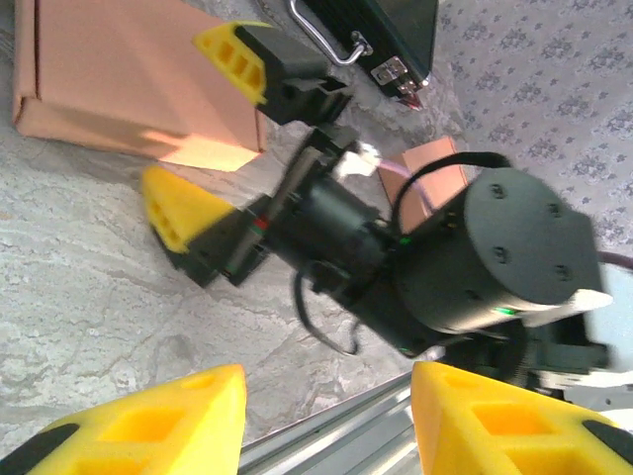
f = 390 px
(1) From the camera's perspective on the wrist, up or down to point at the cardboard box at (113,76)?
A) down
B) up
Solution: B) up
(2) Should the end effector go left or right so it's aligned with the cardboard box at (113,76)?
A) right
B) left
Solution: B) left
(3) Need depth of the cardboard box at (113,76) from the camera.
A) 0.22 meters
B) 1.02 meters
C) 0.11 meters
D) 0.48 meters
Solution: A) 0.22 meters
